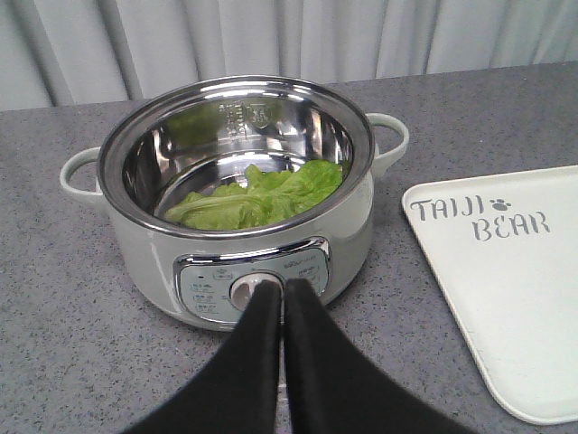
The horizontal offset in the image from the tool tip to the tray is 9.0 in to the right.
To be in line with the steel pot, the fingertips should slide 3.3 in to the left.
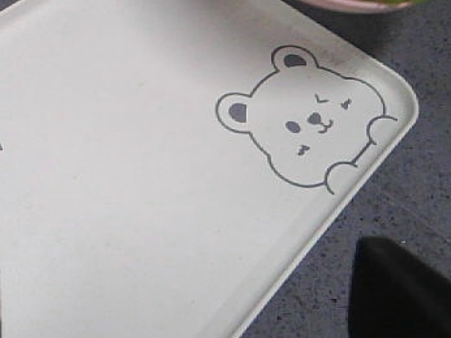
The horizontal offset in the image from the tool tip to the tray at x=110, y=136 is 1.4 in to the left.
